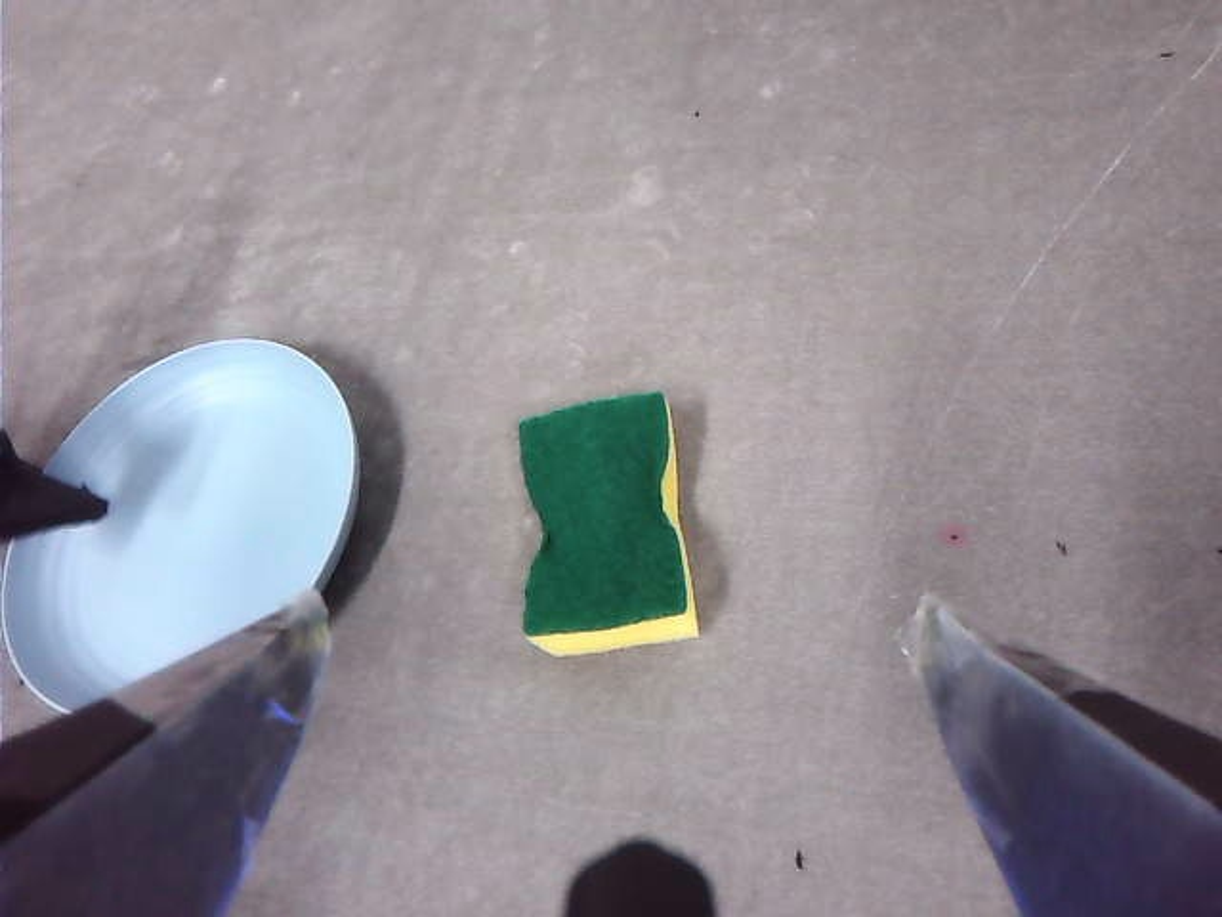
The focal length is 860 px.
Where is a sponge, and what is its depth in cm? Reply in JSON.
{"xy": [606, 522], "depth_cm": 34.5}
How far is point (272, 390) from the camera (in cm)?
45.9
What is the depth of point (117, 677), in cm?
39.7
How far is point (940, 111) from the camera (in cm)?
42.2
